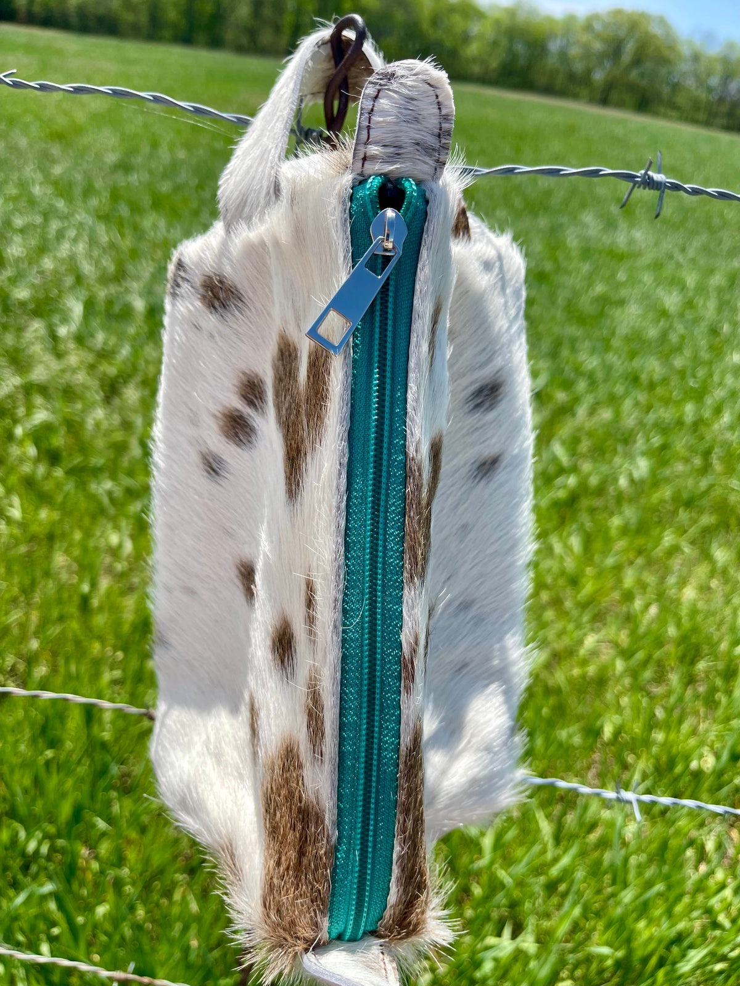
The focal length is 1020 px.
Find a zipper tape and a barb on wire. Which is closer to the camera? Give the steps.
Zipper tape: pixel (376, 566), depth ≈ 27.2 cm
Barb on wire: pixel (649, 183), depth ≈ 39.3 cm
Depths: 27.2 < 39.3
Closer to the camera: zipper tape
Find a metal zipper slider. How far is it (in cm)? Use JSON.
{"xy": [363, 280], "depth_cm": 25.9}
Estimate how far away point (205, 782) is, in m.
0.329
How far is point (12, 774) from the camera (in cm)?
49.4
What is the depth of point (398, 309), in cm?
27.1
